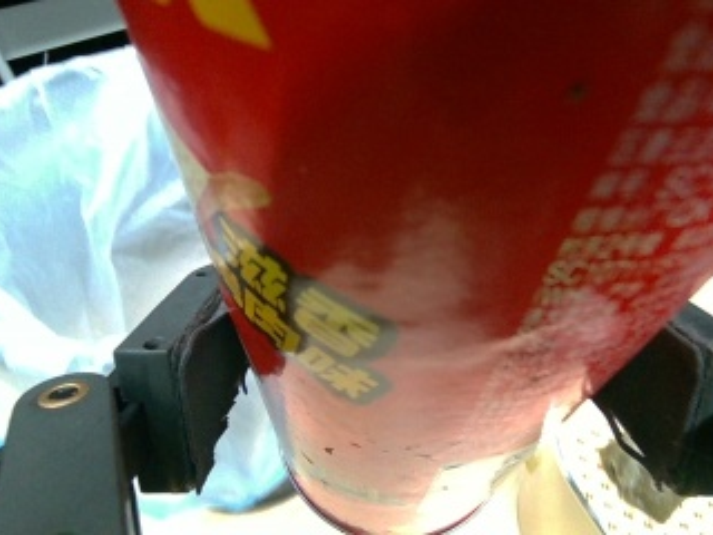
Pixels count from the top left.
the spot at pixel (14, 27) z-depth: 164.6 cm
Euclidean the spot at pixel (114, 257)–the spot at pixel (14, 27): 183.8 cm
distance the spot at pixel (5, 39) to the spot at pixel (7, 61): 7.6 cm
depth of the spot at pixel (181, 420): 7.2 cm
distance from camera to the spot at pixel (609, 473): 30.9 cm
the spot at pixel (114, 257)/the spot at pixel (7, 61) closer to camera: the spot at pixel (114, 257)
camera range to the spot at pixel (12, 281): 27.4 cm
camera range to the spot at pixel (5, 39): 164.8 cm
